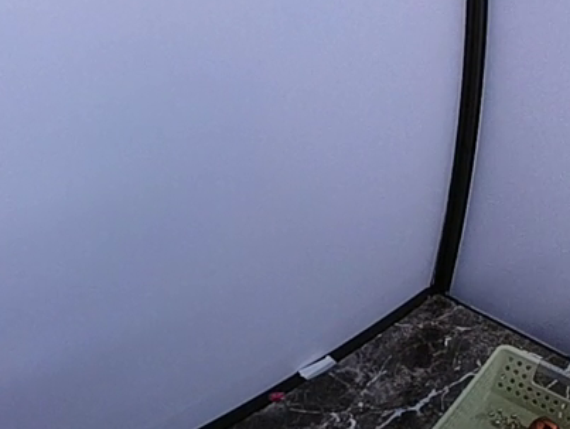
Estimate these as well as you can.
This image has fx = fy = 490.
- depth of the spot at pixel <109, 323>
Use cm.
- 46.2 cm
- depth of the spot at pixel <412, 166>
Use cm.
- 76.1 cm
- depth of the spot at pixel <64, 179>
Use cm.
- 38.6 cm
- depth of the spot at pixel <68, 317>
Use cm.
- 42.6 cm
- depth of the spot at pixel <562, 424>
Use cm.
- 56.9 cm
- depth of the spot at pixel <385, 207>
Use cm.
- 74.4 cm
